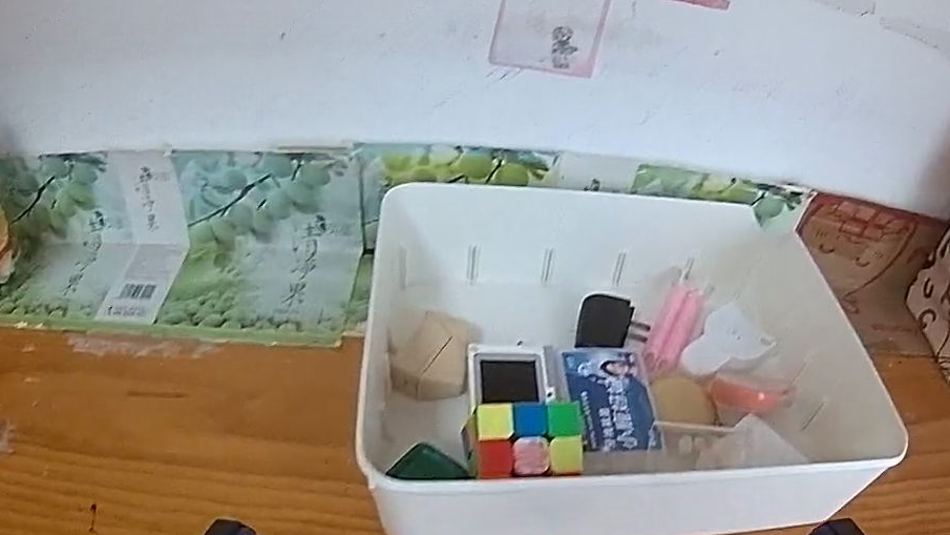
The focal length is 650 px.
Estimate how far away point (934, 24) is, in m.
0.381
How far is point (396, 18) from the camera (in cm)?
38.4
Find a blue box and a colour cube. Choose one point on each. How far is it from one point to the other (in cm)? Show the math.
Blue box: pixel (604, 379), depth ≈ 40.7 cm
Colour cube: pixel (510, 436), depth ≈ 32.3 cm
Difference across the image ≈ 6.2 cm
Depth difference = 40.7 − 32.3 = 8.4 cm
Distance = √(difference across the image² + depth difference²) = √(6.2² + 8.4²) = 10.4 cm
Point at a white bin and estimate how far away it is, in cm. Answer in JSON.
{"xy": [510, 261], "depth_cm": 49.6}
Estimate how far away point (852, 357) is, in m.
0.388
